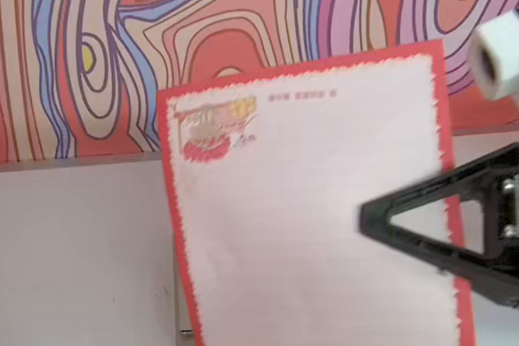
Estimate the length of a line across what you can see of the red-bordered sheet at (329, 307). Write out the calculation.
Actual size: about 16.4 cm
Opposite edges: (195, 323), (468, 291)
Apparent size = sqrt((468 - 195)^2 + (323 - 291)^2) = 275 px
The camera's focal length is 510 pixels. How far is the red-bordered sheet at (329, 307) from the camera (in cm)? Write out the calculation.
Distance = focal length * actual size / apparent size = 510 * 16.4 / 275 = 30.4 cm
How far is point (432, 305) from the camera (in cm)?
25.9
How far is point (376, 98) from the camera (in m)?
0.258
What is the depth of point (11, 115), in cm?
68.0
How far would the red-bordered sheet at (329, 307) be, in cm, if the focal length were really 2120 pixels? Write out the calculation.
Distance = focal length * actual size / apparent size = 2120 * 16.4 / 275 = 126.4 cm
